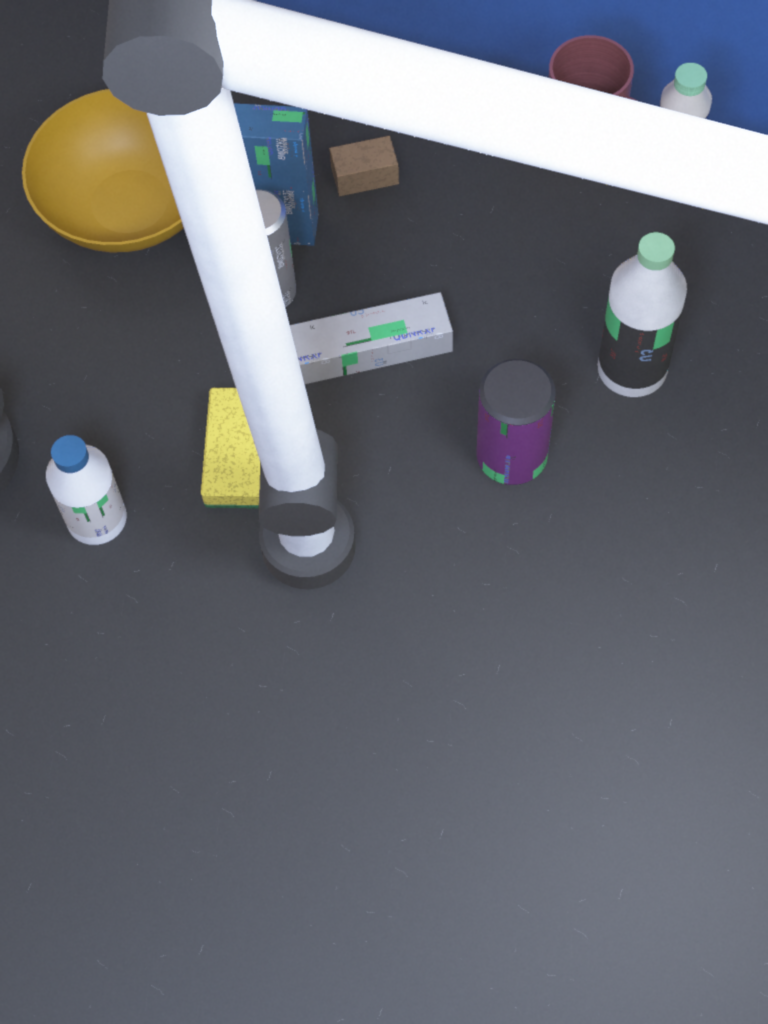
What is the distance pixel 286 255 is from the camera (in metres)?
1.573

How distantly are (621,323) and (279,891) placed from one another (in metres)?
0.573

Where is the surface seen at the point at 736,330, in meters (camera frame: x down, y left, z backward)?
(-0.174, -0.338, -1.617)

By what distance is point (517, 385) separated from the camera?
57.35 inches

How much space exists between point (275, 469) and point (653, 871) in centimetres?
45.5

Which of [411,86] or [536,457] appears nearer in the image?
[411,86]

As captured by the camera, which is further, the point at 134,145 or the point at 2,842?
the point at 134,145

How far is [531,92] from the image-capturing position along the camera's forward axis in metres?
0.941

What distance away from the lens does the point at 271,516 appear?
1.390m

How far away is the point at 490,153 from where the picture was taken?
958 millimetres

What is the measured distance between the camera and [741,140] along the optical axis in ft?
3.184

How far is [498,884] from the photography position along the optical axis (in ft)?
4.561

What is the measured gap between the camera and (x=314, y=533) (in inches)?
55.88

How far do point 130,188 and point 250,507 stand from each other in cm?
38.5

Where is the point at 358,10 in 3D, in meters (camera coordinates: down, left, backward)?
(-0.585, 0.030, -1.965)

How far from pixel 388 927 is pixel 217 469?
1.439ft

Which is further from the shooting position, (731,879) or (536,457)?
(536,457)

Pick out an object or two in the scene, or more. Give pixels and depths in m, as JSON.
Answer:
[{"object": "bottle", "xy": [642, 319], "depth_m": 1.469}, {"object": "bowl", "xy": [100, 176], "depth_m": 1.712}]
